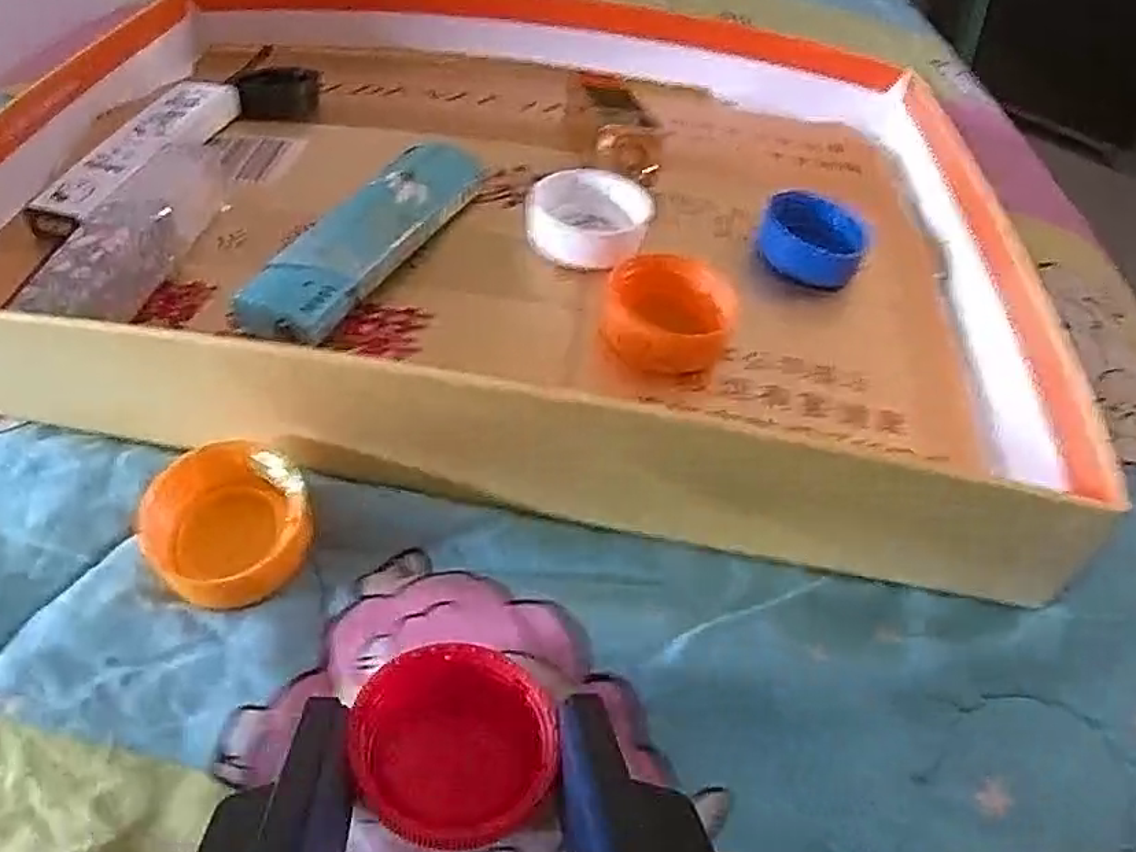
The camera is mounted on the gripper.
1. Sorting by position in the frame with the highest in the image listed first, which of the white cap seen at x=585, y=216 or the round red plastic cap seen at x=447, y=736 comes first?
the white cap
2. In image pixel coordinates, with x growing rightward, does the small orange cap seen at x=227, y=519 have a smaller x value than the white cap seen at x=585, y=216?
yes
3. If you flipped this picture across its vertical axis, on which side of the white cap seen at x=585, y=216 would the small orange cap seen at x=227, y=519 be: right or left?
right
